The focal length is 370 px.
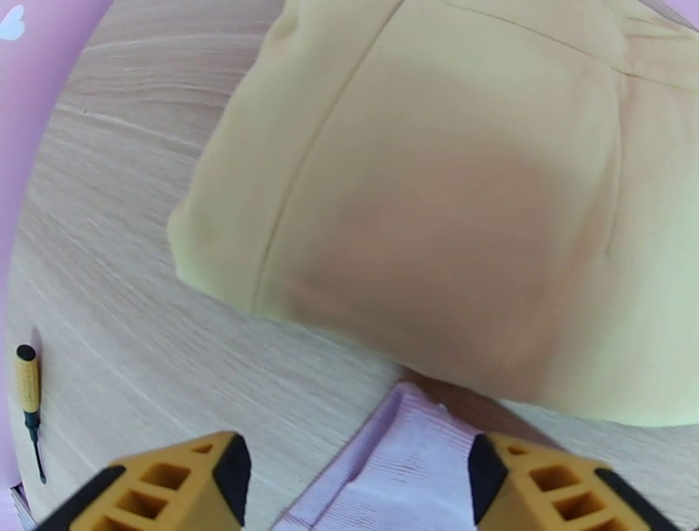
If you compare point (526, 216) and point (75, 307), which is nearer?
point (526, 216)

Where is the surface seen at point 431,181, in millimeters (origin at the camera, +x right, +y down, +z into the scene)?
(20, -25, 96)

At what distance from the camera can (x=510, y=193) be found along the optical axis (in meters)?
0.093

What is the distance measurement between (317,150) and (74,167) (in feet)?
0.628

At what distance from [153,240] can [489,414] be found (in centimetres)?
16.8

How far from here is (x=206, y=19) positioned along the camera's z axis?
15.7 centimetres

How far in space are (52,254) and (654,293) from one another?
0.314 meters

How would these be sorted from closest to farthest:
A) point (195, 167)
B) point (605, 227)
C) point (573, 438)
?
point (605, 227) → point (573, 438) → point (195, 167)

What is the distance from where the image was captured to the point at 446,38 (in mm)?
100

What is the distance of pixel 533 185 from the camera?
9.2cm

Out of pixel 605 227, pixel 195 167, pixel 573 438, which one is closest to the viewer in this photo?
pixel 605 227

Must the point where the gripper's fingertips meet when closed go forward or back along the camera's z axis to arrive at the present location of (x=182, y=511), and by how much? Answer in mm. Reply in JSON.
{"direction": "back", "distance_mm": 39}

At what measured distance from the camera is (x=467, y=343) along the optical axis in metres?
0.098

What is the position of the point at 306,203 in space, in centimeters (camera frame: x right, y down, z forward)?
(-1.4, -1.9, 10.0)

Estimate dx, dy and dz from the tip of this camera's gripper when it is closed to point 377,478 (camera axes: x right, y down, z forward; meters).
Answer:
(0.007, 0.037, 0.045)

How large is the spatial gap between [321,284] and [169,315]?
95 millimetres

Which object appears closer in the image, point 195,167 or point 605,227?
point 605,227

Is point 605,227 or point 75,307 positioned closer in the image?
point 605,227

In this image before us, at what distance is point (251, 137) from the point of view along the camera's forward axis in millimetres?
103

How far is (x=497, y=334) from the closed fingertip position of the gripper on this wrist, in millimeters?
48

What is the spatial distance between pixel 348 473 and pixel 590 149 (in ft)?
0.495

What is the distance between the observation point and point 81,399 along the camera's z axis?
6.75 inches

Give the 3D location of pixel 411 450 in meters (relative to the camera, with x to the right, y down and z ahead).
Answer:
(0.022, 0.071, 0.133)

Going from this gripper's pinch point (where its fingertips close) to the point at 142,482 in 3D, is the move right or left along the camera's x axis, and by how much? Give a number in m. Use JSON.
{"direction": "left", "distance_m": 0.048}

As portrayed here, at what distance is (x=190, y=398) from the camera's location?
15.2cm

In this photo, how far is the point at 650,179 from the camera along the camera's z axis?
8.4 centimetres

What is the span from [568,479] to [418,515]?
94 mm
